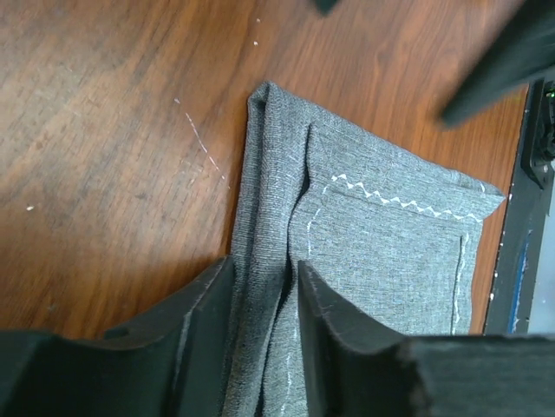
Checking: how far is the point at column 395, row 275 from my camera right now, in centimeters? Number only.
23.0
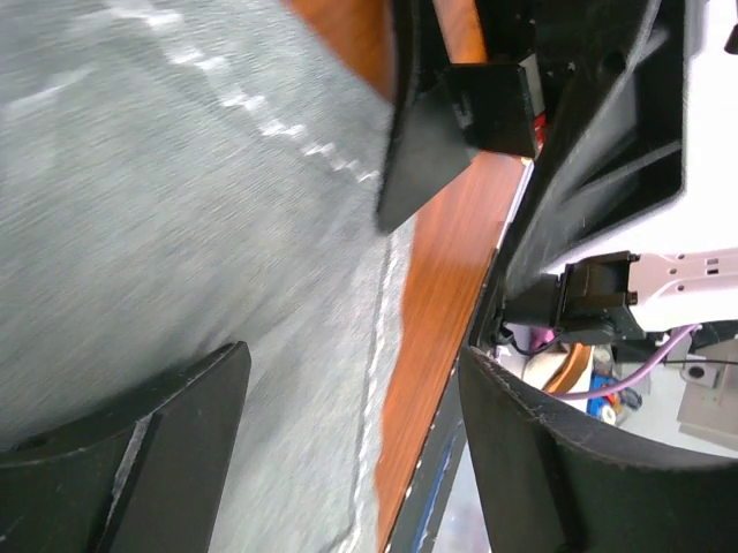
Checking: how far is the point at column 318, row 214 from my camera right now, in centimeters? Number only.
18.2
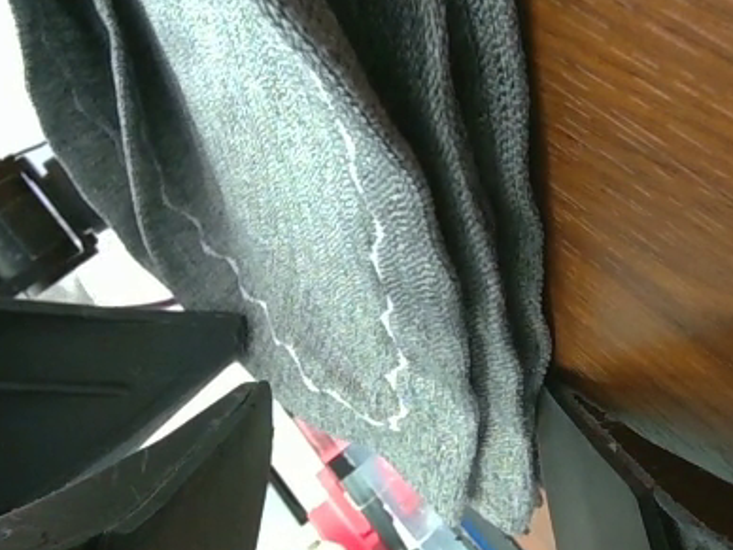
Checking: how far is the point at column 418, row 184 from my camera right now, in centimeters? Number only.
10.8
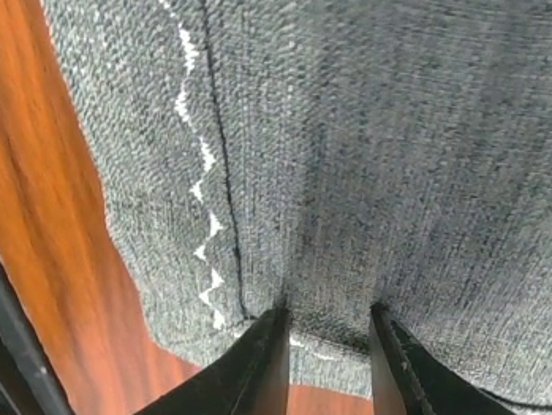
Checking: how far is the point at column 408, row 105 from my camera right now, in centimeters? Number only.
10.0
